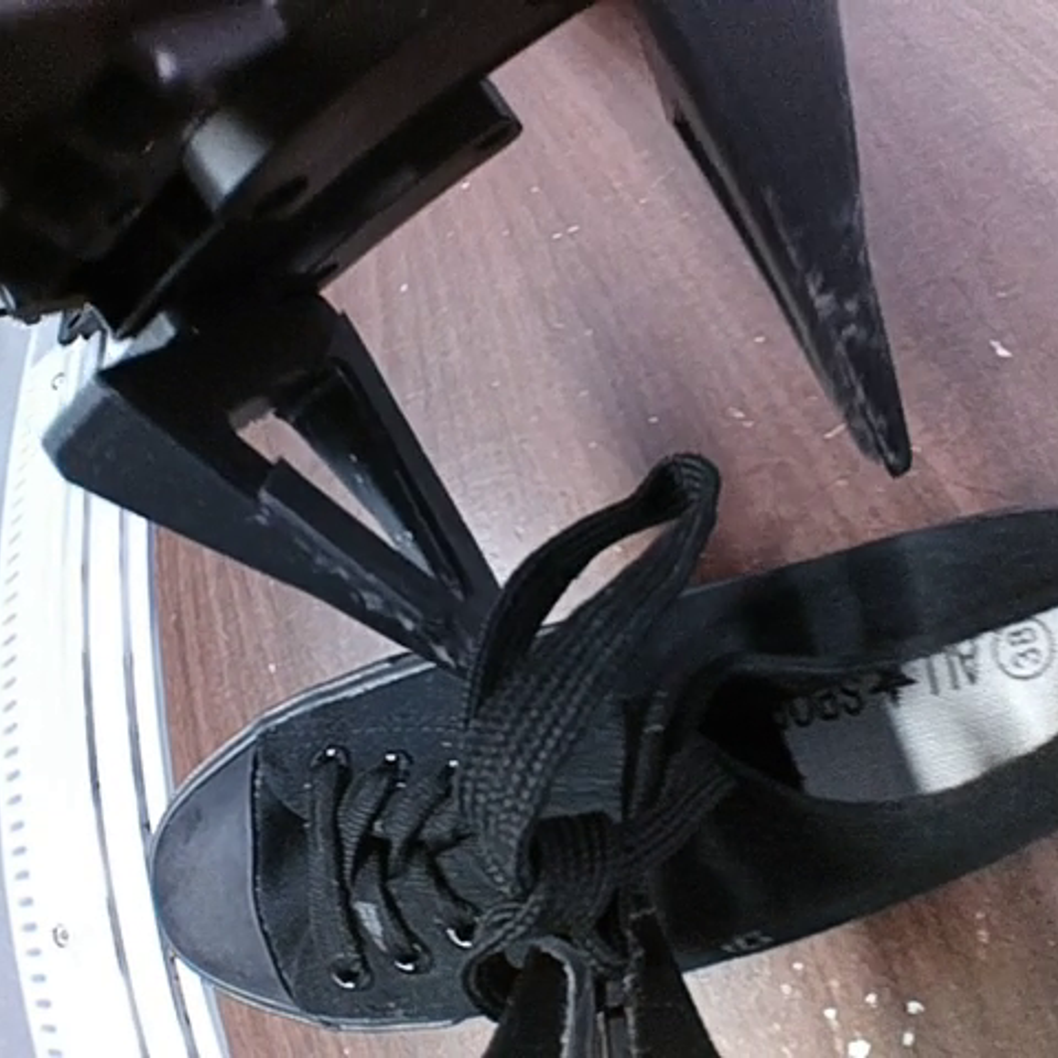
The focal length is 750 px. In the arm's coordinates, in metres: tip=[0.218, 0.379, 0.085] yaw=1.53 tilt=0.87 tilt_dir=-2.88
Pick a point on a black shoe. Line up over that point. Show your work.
Black shoe: at (741, 825)
Spot straight below the gripper: (706, 885)
Gap right in the image ≈ 0.016 m
Gap up in the image ≈ 0.013 m
Image right, in the arm's axes = (cos(yaw), sin(yaw)) = (cos(1.53), sin(1.53)) = (0.041, 0.999)
Image up, in the arm's axes = (-sin(yaw), cos(yaw)) = (-0.999, 0.041)
Move = gap right · image right + gap up · image up = 0.016 · (0.041, 0.999) + 0.013 · (-0.999, 0.041) = (-0.012, 0.017) m
Goal = tip + move = (0.218, 0.379) + (-0.012, 0.017) = (0.206, 0.396) m
Distance to move = √((-0.012)² + 0.017²) = 0.021 m
Already lined up (within 0.02 m)? 0.021 ≥ 0.02, so no
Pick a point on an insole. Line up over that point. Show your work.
Insole: at (922, 728)
Spot straight below the gripper: (706, 885)
Gap right in the image ≈ 0.049 m
Gap up in the image ≈ 0.029 m
Image right, in the arm's axes = (cos(yaw), sin(yaw)) = (cos(1.53), sin(1.53)) = (0.041, 0.999)
Image up, in the arm's axes = (-sin(yaw), cos(yaw)) = (-0.999, 0.041)
Move = gap right · image right + gap up · image up = 0.049 · (0.041, 0.999) + 0.029 · (-0.999, 0.041) = (-0.027, 0.050) m
Goal = tip + move = (0.218, 0.379) + (-0.027, 0.050) = (0.191, 0.429) m
Distance to move = √((-0.027)² + 0.050²) = 0.057 m
Already lined up (within 0.02 m)? 0.057 ≥ 0.02, so no
